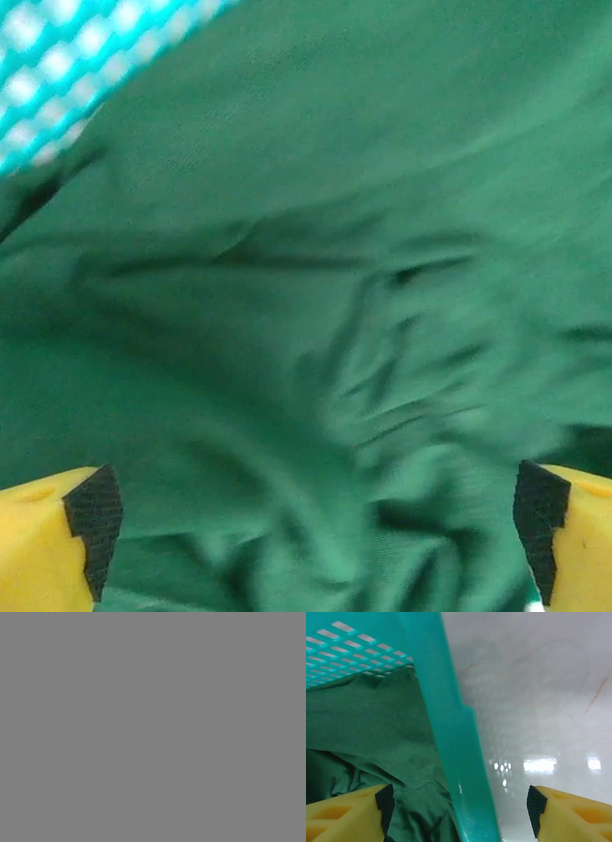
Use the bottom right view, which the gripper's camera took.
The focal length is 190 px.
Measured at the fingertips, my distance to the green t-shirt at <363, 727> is 5.3 inches.
